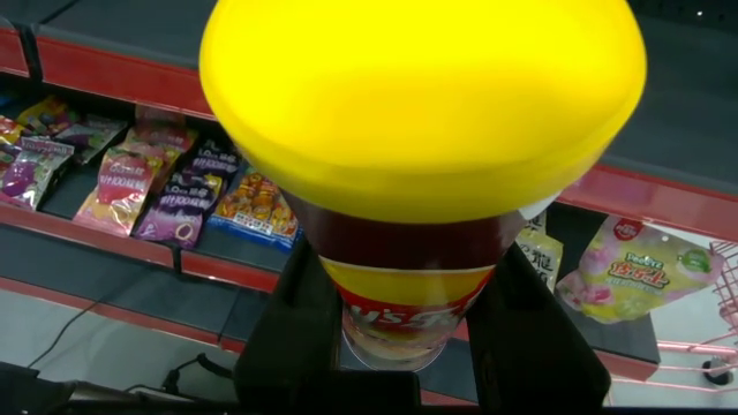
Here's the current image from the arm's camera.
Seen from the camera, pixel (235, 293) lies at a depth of 40.7 inches.
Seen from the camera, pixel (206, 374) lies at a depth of 39.5 inches.
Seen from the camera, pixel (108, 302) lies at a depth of 39.3 inches.
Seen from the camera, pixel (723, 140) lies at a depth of 13.6 inches.
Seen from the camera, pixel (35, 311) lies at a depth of 42.5 inches.
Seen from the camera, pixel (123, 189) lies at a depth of 28.0 inches.
